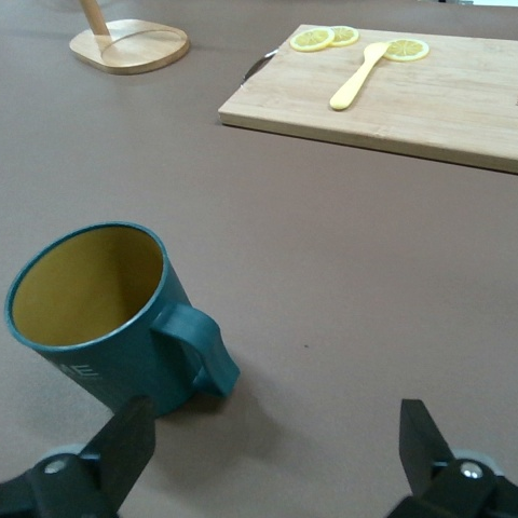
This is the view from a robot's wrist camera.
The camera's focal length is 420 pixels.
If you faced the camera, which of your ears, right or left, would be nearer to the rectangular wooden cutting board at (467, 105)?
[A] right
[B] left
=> [B]
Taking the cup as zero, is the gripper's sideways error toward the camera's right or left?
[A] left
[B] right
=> [B]
